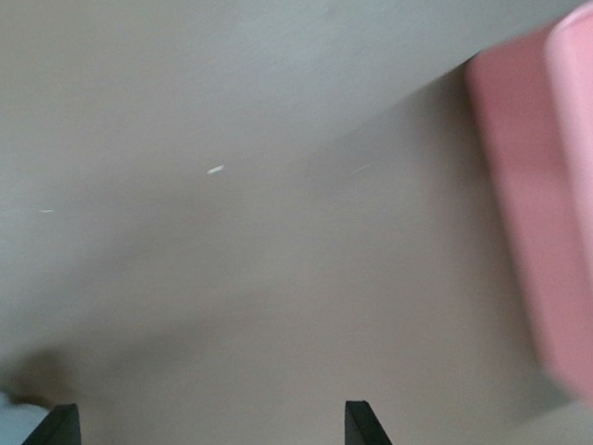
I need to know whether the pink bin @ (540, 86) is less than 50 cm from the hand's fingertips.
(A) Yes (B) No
(A) Yes

